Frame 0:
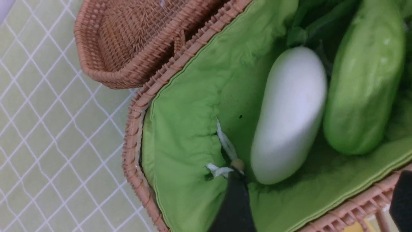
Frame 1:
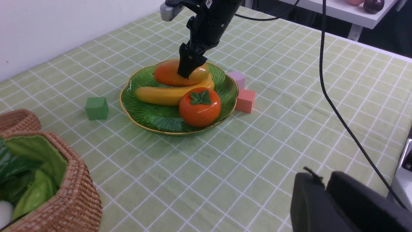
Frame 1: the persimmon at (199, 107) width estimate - 88 mm.
